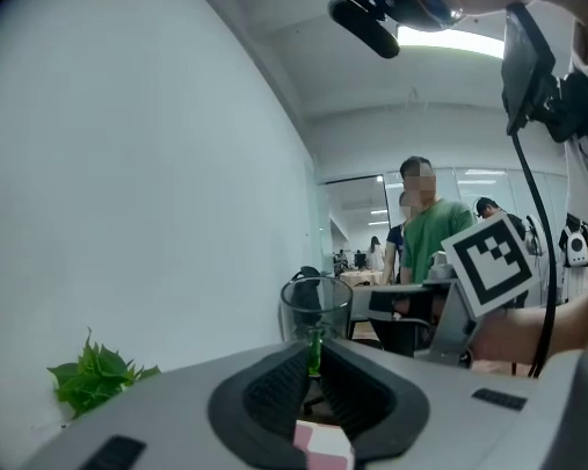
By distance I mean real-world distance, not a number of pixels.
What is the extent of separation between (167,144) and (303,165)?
57.11 inches

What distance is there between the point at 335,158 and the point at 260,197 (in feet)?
7.213

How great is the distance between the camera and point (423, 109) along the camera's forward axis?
2.083 m

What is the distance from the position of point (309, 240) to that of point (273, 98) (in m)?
1.243

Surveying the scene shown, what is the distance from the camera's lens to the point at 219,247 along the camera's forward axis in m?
0.632

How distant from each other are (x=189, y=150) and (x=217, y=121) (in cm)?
22.6

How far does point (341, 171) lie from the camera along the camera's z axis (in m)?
2.680

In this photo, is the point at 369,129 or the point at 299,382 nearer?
the point at 299,382

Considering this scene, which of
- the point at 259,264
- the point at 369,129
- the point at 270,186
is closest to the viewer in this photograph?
the point at 259,264

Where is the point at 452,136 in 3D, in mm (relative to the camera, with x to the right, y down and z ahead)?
(2496, -1701, 1991)

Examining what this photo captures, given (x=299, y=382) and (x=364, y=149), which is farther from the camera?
(x=364, y=149)

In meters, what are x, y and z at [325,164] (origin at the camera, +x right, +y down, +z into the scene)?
(0.492, -1.163, 2.738)

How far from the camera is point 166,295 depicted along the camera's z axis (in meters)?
0.412

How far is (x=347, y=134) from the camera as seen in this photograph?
2575 mm

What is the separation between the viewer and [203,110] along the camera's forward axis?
57.1cm

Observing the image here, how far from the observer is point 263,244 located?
92.8 centimetres

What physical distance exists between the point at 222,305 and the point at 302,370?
0.611 m

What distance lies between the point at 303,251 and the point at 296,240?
0.158m

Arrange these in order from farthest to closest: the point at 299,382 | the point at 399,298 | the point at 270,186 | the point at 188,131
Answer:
the point at 270,186, the point at 188,131, the point at 399,298, the point at 299,382

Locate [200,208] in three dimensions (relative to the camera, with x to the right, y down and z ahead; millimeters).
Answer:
(-319, -94, 565)

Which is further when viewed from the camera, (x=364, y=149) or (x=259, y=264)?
(x=364, y=149)

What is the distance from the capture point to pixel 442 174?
214.2cm

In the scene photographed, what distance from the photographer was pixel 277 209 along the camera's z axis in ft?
3.684
